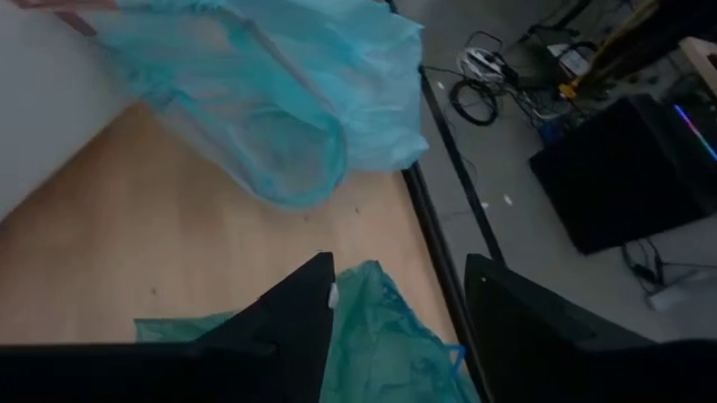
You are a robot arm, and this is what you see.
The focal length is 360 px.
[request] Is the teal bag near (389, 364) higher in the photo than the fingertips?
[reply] no
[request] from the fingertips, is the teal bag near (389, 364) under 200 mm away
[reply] no
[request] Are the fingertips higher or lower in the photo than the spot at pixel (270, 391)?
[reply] higher
